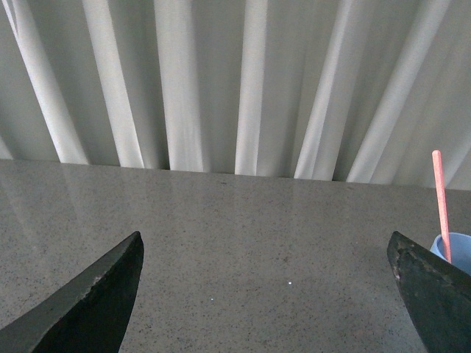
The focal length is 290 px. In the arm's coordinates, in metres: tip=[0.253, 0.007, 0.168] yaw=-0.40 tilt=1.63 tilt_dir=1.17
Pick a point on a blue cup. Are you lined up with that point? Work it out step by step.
Blue cup: at (460, 242)
Spot straight below the gripper: below the picture
Offset right in the picture: about 0.285 m
Offset up in the picture: about 0.215 m
Picture right, in the arm's axes = (cos(yaw), sin(yaw)) = (cos(-0.40), sin(-0.40)) = (0.921, -0.389)
Picture up, in the arm's axes = (-sin(yaw), cos(yaw)) = (0.389, 0.921)
Move = offset right * picture right + offset up * picture up = 0.285 * (0.921, -0.389) + 0.215 * (0.389, 0.921) = (0.346, 0.087) m
Goal = tip + move = (0.253, 0.007) + (0.346, 0.087) = (0.599, 0.094) m
Distance to move = sqrt(0.346^2 + 0.087^2) = 0.357 m
Lined up (within 0.02 m)? 0.357 >= 0.02, so no
